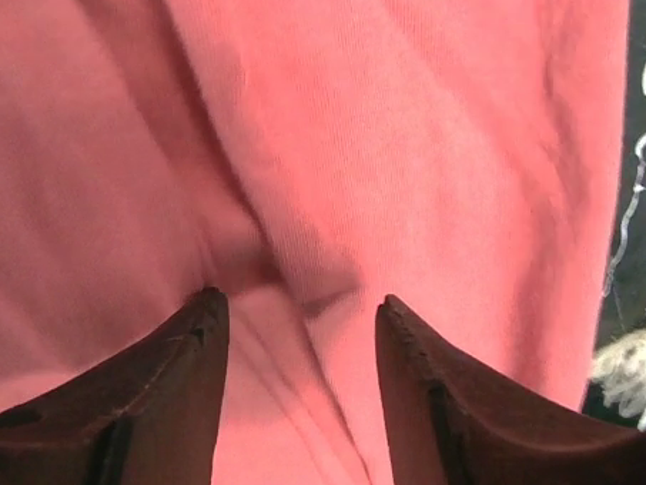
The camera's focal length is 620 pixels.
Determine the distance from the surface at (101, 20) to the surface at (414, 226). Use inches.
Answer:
Roughly 3.4 inches.
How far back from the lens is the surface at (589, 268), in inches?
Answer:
Roughly 6.8 inches.
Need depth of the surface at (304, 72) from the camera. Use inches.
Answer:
Roughly 5.0 inches.
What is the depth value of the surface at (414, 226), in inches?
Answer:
Roughly 6.1 inches.
